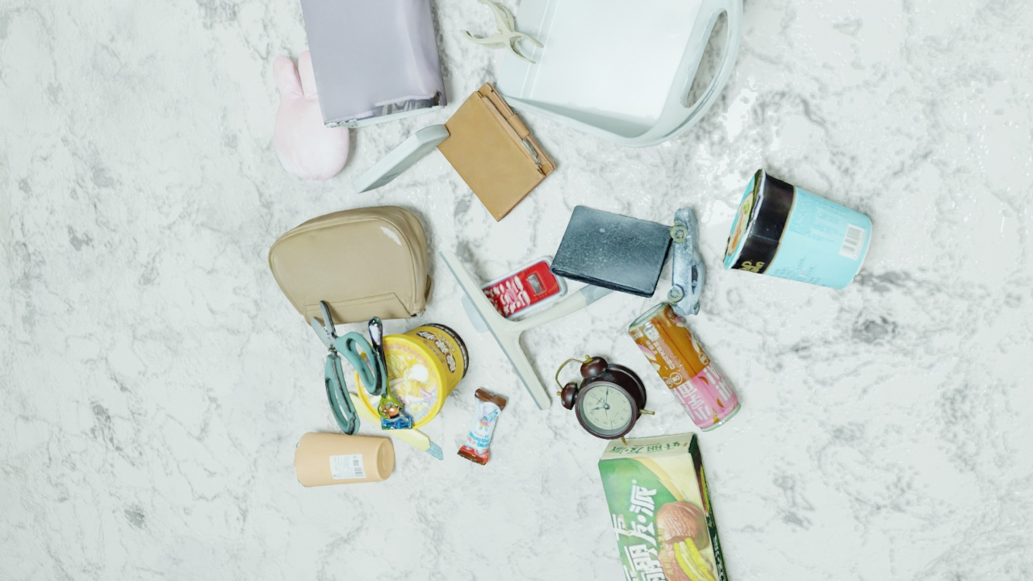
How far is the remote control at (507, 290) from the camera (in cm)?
92.1
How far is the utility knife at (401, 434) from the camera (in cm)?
103.4
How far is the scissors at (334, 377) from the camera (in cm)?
90.9
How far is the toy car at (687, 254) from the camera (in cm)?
82.0
